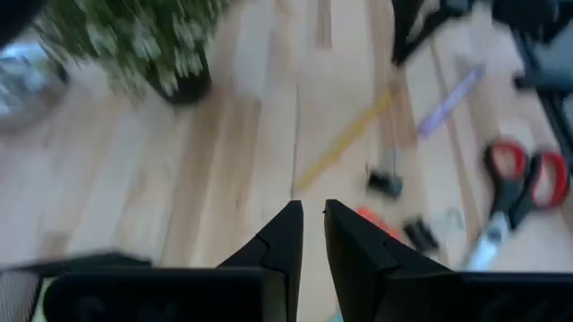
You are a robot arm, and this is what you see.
1. How far off is the point at column 226, row 155 from whoever took this picture? A rough figure will do. Write numbers in words.
Three hundred twenty-one millimetres
2. I'd like to know how much farther the point at column 130, row 114 is than the point at column 292, row 259 from where the camera is. A rough figure will do. Write numbers in words.
Two hundred ninety-three millimetres
3. please estimate depth for the point at column 392, row 165
A rough figure will do. Write numbers in words.
Three hundred one millimetres
4. Quick one: depth of the point at column 503, row 195? A rough figure will do. Write numbers in words.
Two hundred sixty-nine millimetres
5. is the point at column 121, row 189 further away than 500 millimetres from cam
Answer yes or no.
No
6. what is distance between the point at column 392, row 165 and the point at column 239, row 195
A rough figure will do. Write numbers in words.
One hundred sixty-one millimetres
